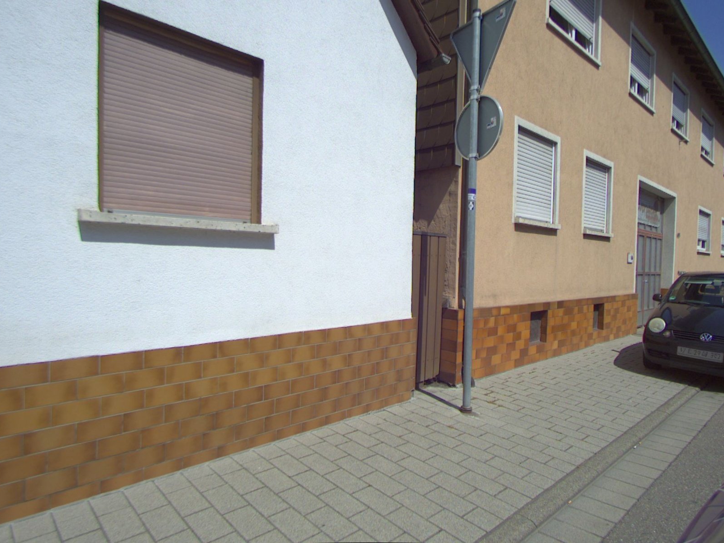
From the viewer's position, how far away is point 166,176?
9.87 feet

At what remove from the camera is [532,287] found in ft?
21.4

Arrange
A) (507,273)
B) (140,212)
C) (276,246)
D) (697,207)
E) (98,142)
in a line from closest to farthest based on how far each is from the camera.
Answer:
1. (98,142)
2. (140,212)
3. (276,246)
4. (507,273)
5. (697,207)

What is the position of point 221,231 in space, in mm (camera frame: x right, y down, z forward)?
(-1001, -274, 3230)

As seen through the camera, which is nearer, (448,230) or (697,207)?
(448,230)

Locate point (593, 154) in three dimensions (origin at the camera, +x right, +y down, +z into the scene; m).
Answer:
(4.13, -2.01, 7.89)

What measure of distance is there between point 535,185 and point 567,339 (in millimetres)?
2484

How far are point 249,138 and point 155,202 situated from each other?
0.87 m

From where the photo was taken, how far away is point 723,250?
16.4m

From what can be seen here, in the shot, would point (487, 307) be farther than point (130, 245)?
Yes

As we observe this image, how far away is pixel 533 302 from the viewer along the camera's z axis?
6.38 metres

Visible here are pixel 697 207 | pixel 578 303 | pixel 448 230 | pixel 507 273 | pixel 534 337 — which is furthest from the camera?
pixel 697 207

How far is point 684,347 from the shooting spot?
227 inches

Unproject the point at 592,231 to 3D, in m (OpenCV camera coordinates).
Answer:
(4.09, -0.69, 7.86)

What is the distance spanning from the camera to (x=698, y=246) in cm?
1366

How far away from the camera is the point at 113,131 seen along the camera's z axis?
281 centimetres

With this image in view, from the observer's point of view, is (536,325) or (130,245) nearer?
(130,245)

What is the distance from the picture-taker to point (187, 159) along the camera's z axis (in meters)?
3.13

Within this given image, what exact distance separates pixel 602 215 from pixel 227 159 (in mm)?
7597

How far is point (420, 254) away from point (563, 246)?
3394 mm

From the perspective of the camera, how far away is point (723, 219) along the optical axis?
16.2 m

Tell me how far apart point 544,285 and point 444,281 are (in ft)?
7.61

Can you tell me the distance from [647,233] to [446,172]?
8.23 m
